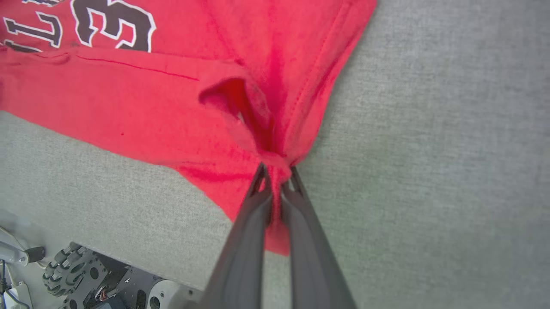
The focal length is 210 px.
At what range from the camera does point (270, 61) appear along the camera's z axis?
0.122 metres

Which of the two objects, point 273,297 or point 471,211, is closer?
point 471,211

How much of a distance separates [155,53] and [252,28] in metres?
0.072

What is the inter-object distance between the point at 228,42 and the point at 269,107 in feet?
0.162

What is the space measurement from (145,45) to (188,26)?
0.117 feet

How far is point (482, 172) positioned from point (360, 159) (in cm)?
6.1

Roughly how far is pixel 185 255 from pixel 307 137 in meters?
0.122

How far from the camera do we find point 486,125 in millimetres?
102

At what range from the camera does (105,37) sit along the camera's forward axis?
0.496ft

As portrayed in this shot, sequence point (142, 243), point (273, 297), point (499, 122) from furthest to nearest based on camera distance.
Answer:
1. point (142, 243)
2. point (273, 297)
3. point (499, 122)

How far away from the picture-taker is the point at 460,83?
10.4 centimetres

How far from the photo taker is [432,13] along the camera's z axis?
0.107m

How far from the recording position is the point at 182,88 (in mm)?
137

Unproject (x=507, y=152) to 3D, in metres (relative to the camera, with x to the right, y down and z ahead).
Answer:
(0.118, 0.000, 0.100)

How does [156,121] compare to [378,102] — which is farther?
[156,121]

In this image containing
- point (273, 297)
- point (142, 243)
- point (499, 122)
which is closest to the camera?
point (499, 122)

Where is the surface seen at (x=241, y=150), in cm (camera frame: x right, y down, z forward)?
(-2.0, -0.1, 13.1)

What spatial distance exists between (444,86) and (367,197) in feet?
0.230

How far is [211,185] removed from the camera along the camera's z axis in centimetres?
13.8

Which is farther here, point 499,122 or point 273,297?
point 273,297

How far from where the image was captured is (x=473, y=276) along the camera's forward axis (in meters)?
0.106

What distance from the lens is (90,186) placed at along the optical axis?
164mm

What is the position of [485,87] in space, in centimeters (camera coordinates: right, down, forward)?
(10.8, -3.3, 10.1)
